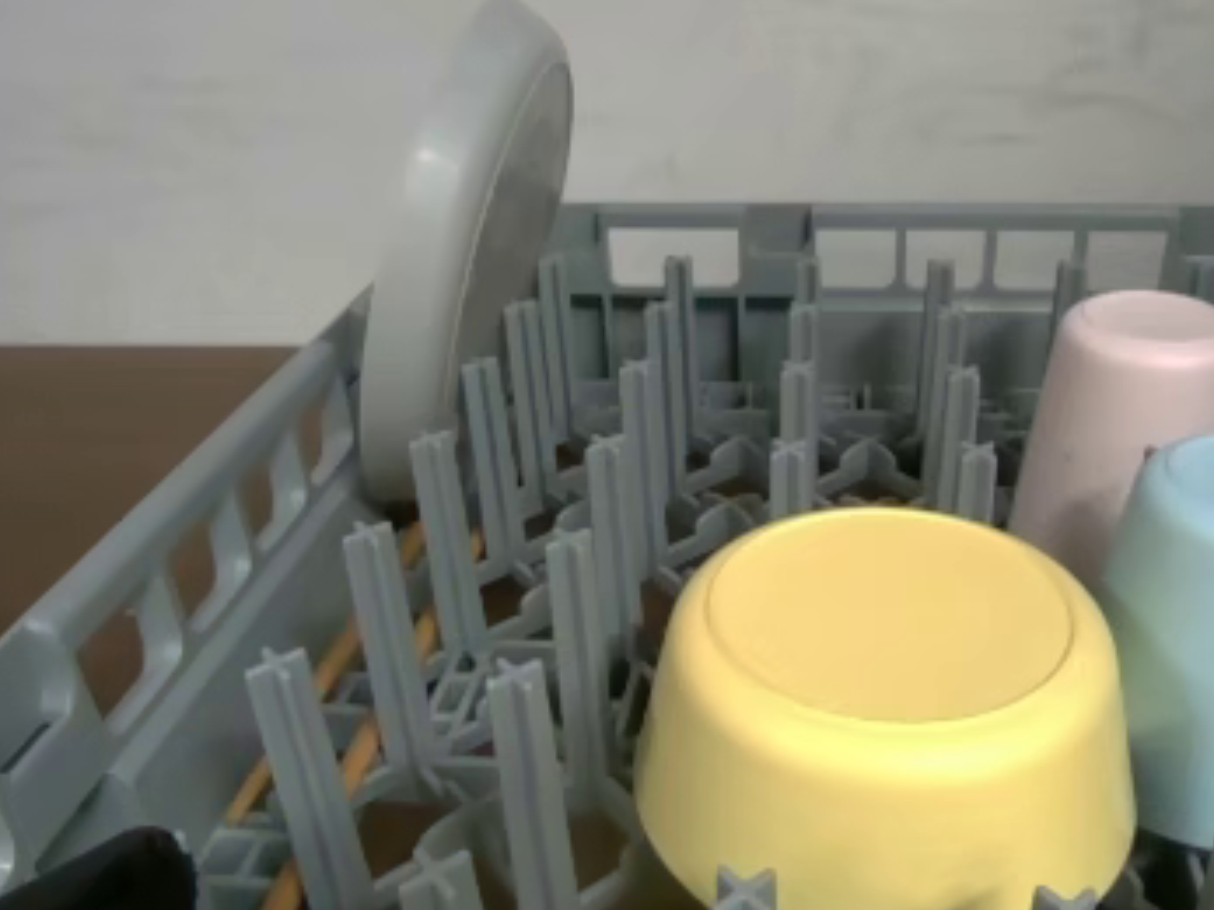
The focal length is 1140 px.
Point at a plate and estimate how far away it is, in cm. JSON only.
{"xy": [460, 236], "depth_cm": 34.1}
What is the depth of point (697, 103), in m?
0.57
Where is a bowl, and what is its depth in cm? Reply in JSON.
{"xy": [886, 722], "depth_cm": 21.8}
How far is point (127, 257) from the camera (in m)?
0.63
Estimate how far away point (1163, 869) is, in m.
0.29
